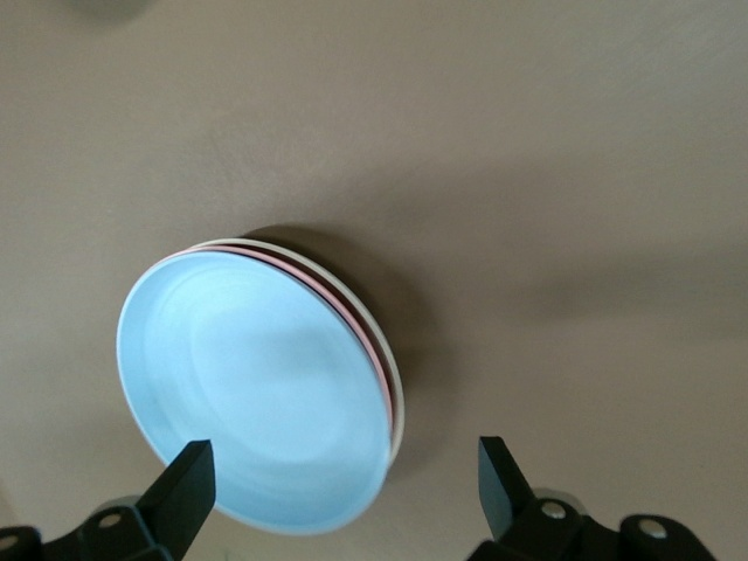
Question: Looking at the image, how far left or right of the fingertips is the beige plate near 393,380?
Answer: Right by 2.1 centimeters.

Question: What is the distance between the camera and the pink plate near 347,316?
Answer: Roughly 24.4 centimeters.

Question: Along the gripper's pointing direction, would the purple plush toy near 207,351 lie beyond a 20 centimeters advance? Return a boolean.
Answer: Not in the image.

